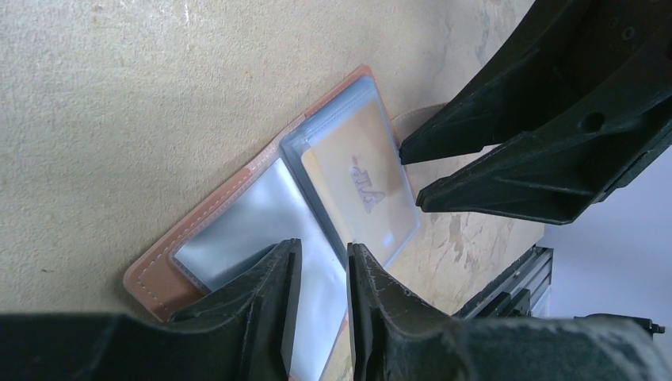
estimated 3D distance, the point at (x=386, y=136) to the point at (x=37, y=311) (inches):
6
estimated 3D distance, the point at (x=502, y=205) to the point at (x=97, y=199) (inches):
7
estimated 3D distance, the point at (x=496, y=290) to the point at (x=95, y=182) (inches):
17
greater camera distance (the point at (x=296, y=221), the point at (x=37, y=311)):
point at (x=296, y=221)
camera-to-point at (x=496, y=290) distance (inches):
17
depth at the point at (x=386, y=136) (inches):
8
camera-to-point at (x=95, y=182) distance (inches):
4
